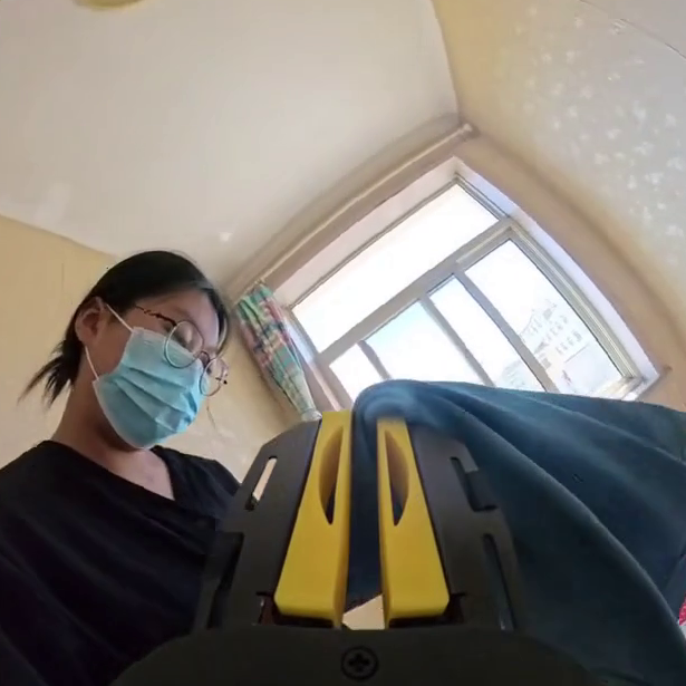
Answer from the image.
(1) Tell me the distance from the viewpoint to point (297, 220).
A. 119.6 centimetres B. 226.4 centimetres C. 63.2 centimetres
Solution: B.
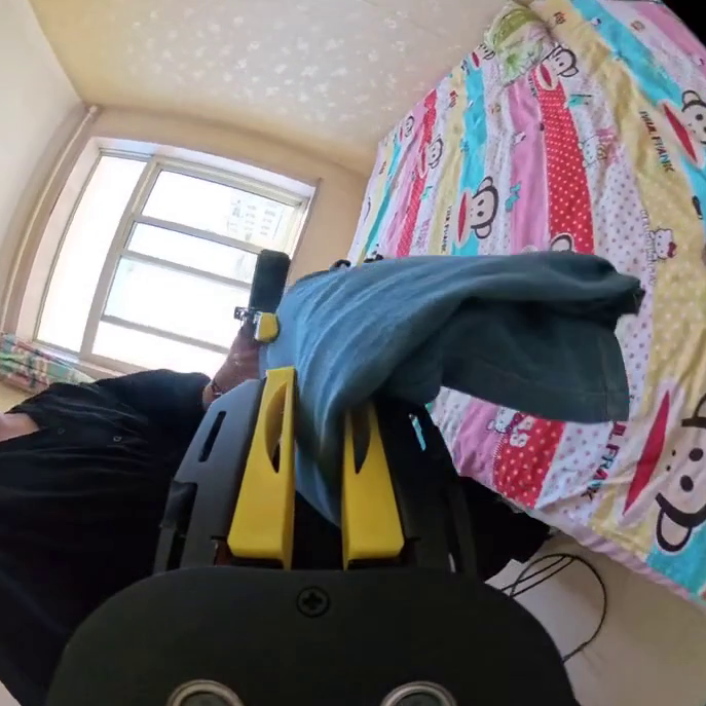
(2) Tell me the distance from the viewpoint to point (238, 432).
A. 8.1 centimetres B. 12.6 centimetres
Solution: A.
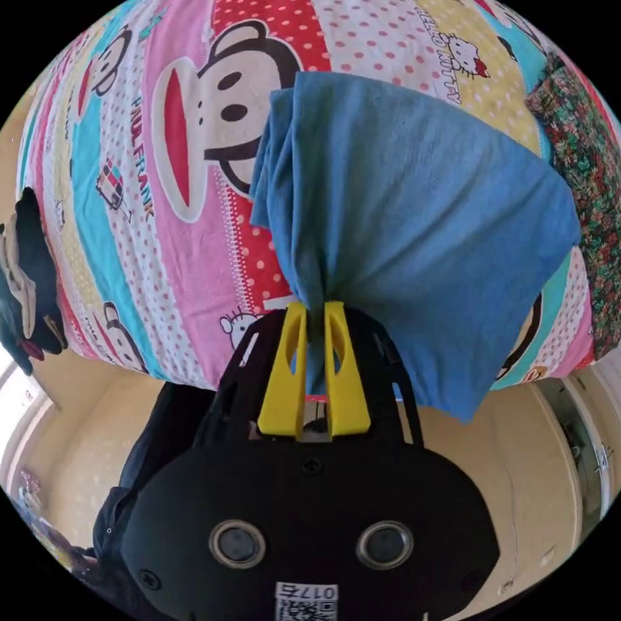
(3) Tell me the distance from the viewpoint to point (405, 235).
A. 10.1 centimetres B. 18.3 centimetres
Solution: A.
